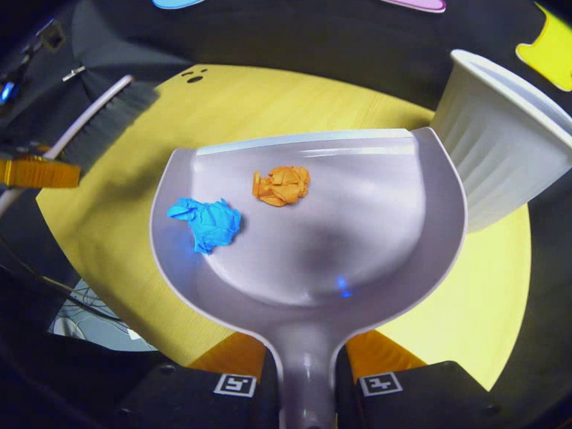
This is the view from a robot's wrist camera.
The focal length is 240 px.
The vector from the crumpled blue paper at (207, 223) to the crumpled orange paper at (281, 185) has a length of 6.2 centimetres.
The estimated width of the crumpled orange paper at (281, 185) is 4.2 centimetres.
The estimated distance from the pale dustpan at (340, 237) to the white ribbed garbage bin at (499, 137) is 15.5 centimetres.
